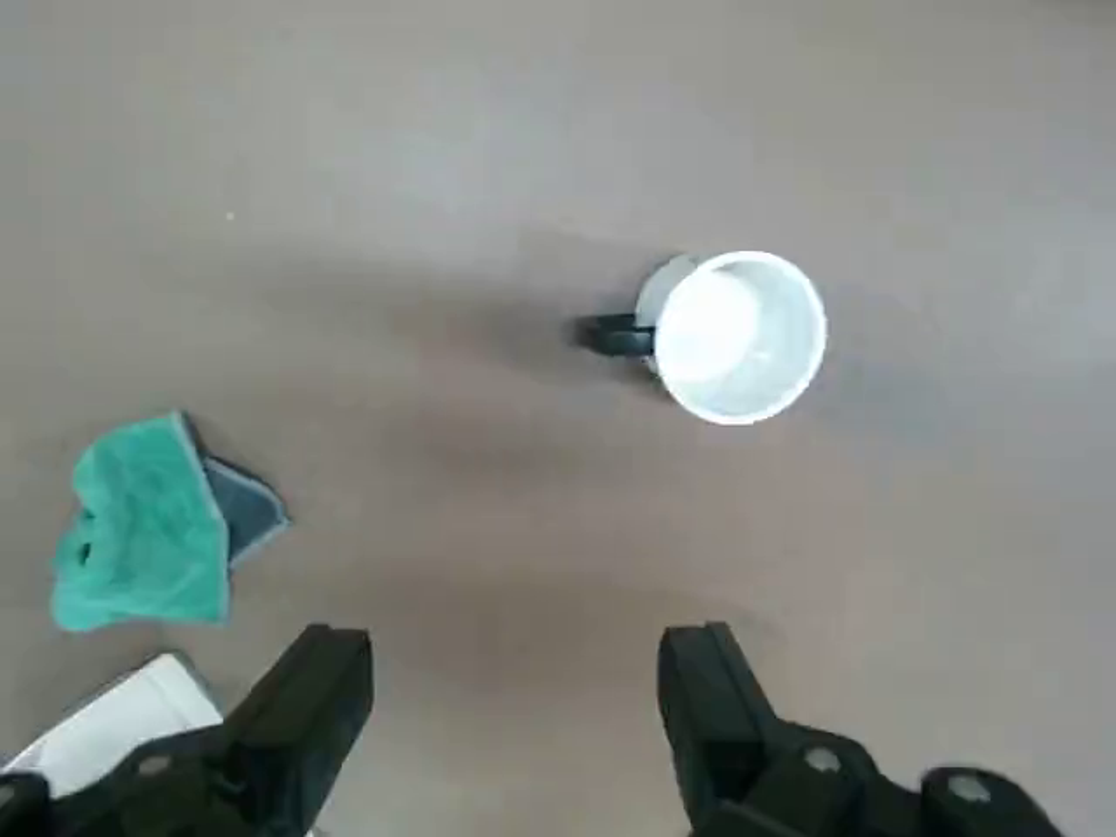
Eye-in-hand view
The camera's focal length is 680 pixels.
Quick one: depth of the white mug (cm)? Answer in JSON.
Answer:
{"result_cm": 44.2}
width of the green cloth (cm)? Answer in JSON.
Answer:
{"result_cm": 9.0}
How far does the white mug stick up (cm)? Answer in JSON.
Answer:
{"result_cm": 7.6}
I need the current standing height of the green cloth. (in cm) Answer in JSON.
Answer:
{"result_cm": 4.8}
